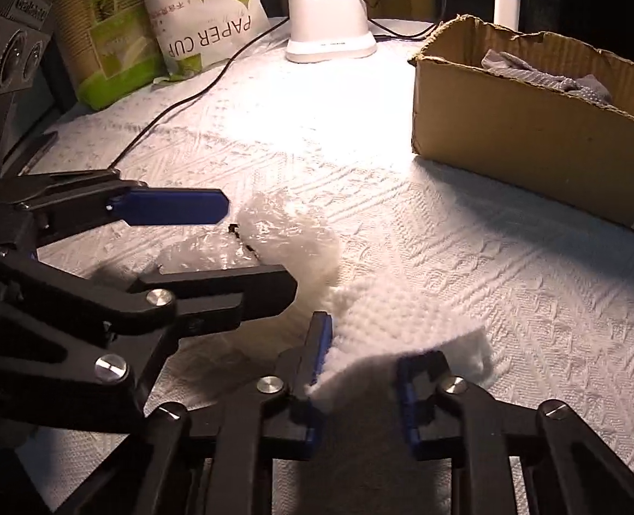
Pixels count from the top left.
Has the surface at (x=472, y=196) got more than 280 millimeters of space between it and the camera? No.
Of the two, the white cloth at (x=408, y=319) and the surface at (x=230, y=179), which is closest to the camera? That would be the white cloth at (x=408, y=319).
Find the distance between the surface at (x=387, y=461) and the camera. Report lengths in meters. 0.099 meters from the camera.
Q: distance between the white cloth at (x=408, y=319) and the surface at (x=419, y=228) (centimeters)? About 7.3 centimeters, straight-line.
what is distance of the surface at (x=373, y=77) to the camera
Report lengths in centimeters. Approximately 27.5 centimeters.
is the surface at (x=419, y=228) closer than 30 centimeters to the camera Yes.
